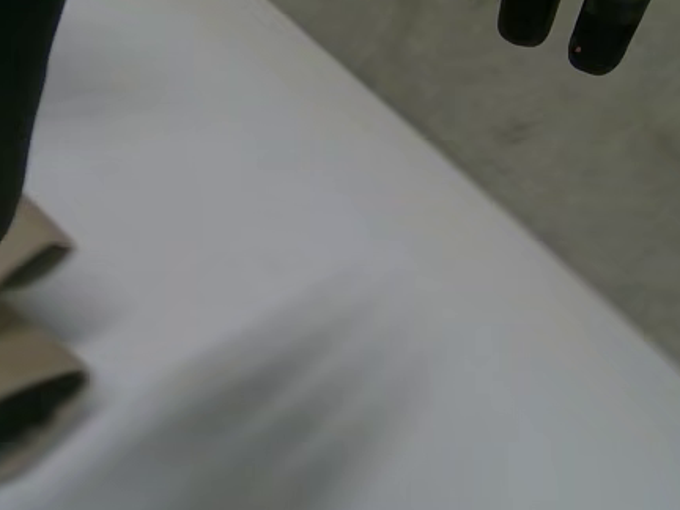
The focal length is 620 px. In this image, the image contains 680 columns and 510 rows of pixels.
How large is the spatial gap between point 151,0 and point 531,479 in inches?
20.71

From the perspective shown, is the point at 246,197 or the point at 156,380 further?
the point at 246,197

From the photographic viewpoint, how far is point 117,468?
26.8 centimetres

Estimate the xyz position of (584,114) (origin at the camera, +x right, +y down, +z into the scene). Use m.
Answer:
(0.242, -0.139, 0.604)

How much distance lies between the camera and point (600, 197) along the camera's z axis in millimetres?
619

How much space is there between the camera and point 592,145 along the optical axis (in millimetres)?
608

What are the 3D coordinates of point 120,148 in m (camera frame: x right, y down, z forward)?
(-0.148, -0.072, 0.413)

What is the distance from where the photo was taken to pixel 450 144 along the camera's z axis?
26.99 inches

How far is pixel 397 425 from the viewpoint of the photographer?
0.369 metres

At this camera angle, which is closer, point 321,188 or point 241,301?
point 241,301

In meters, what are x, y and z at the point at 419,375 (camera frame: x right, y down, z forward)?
(0.052, 0.078, 0.411)

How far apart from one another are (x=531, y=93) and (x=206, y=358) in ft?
1.481

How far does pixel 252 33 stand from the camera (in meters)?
0.655

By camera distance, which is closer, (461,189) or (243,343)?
(243,343)

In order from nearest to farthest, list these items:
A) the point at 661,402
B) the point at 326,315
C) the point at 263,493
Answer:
the point at 263,493
the point at 326,315
the point at 661,402

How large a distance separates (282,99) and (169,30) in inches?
4.81

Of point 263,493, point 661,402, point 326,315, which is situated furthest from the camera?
point 661,402

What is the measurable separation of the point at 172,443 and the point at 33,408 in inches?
2.42

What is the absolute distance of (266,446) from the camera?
0.313 meters

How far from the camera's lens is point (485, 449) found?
0.394m

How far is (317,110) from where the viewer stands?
605mm

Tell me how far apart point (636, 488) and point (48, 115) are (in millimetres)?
479

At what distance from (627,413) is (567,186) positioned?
0.763ft
